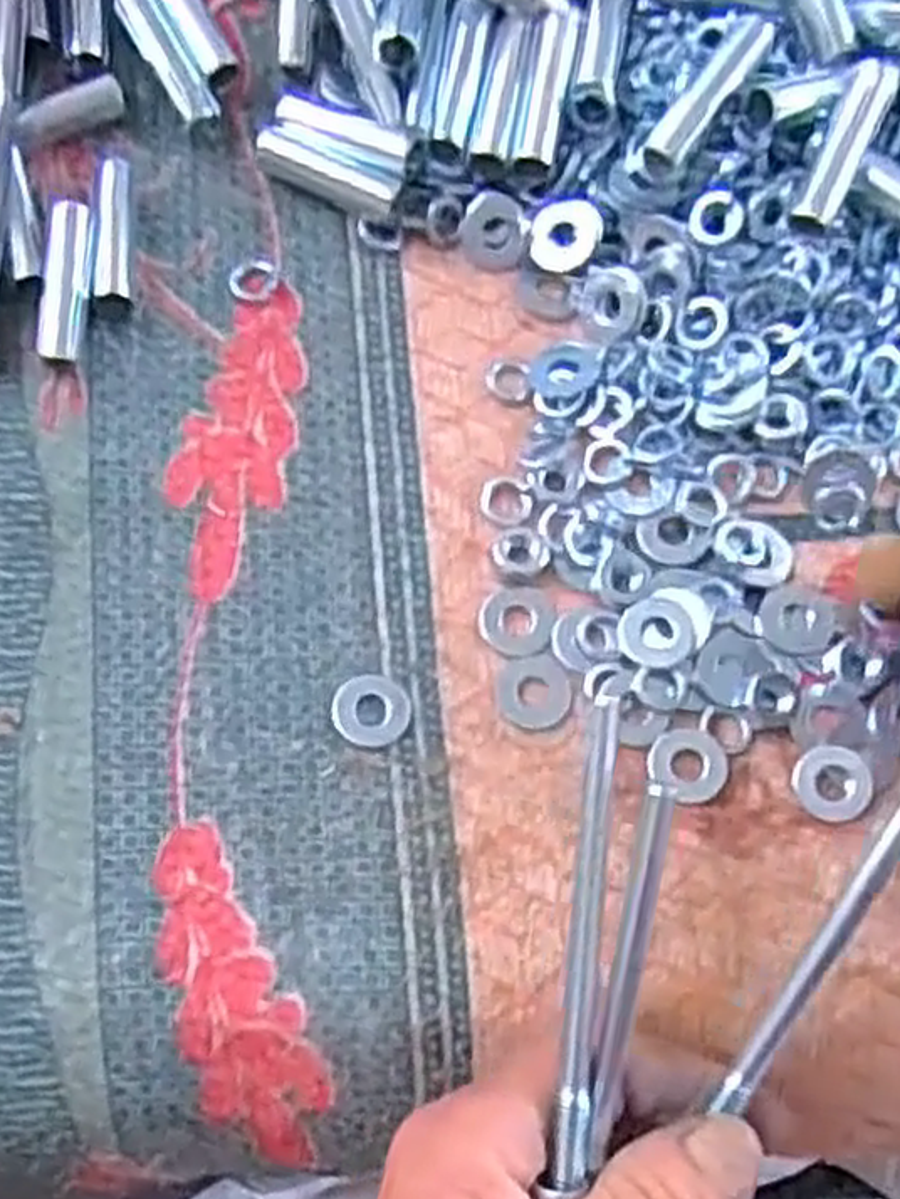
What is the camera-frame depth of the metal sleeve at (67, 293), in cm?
31.6
